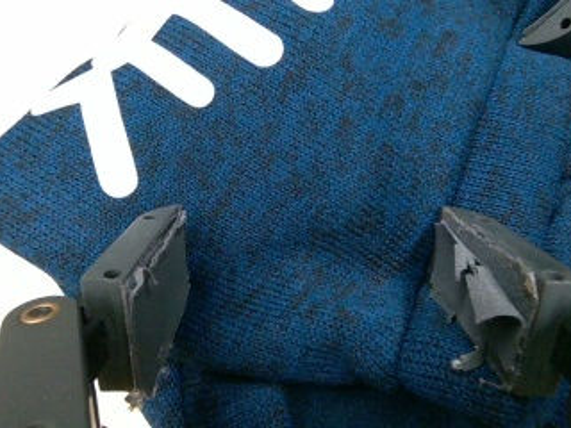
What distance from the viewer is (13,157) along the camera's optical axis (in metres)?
0.126

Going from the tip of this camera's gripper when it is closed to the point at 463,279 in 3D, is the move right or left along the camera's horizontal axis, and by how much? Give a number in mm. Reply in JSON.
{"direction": "right", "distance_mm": 32}

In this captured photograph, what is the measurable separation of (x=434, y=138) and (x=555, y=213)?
4.0cm

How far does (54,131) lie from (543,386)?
151 mm

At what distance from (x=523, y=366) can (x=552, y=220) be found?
5.0 centimetres

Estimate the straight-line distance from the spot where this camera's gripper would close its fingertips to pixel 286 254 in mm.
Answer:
10

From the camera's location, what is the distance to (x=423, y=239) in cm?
10.1

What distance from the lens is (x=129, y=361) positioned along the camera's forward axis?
6.8 centimetres

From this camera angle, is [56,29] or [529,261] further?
[56,29]

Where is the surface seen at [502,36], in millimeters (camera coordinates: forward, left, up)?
(142, -79, 65)

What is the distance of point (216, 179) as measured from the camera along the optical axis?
125mm

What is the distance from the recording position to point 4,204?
118 millimetres

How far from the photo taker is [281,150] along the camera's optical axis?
127 millimetres

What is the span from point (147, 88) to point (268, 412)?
111 mm

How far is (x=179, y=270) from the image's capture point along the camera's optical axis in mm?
88

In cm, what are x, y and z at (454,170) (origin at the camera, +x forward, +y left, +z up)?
(12.0, -5.2, 1.3)

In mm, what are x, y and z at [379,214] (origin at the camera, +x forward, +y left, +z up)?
(121, -29, 0)

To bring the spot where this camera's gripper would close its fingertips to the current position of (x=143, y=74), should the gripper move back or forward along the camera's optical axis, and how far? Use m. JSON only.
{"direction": "forward", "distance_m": 0.023}

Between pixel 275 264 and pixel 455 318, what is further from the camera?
pixel 275 264

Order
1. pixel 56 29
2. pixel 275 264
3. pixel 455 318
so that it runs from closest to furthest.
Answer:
pixel 455 318, pixel 275 264, pixel 56 29

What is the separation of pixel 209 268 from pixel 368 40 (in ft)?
0.327

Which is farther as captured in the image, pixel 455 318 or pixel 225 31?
pixel 225 31

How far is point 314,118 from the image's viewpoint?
0.131 metres

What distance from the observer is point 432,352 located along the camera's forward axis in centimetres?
8.8

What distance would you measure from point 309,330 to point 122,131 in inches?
3.54

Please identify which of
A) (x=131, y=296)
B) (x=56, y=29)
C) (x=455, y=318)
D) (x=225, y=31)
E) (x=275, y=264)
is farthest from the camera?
(x=56, y=29)

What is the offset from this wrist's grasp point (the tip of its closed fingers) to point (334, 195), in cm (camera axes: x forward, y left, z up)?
(0.9, -0.8, 1.3)
